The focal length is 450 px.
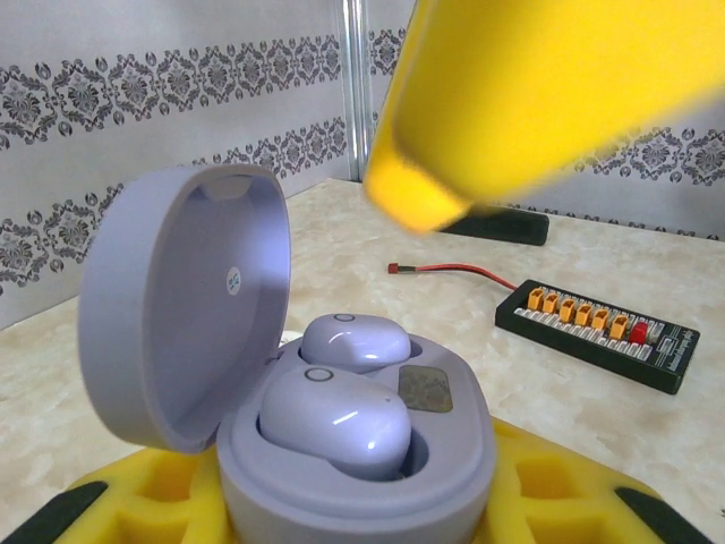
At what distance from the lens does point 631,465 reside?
10.66 inches

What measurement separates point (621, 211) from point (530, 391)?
0.442 m

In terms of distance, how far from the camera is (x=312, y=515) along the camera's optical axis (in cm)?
4.8

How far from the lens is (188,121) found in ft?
1.882

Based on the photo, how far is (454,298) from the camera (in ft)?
1.467

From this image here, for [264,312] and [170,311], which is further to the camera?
[264,312]

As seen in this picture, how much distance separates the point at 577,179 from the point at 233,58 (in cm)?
52.4

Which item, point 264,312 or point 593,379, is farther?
point 593,379

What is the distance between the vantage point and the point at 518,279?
1.549 feet

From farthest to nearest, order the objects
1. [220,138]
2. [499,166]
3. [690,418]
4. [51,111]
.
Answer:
[220,138] > [51,111] > [690,418] > [499,166]

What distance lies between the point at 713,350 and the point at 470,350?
7.55 inches

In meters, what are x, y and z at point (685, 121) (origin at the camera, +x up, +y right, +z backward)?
(0.194, 0.418, -0.557)

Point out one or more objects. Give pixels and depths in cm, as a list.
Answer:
- lid [181,306]: 6.8 cm
- charging case [459,453]: 5.7 cm

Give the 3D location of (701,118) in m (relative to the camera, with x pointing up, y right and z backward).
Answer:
(0.195, 0.429, -0.546)

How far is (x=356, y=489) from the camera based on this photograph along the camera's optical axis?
0.164 feet

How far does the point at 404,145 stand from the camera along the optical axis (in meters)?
0.049

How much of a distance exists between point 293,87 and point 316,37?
94 mm

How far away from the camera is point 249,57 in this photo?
62.5 cm
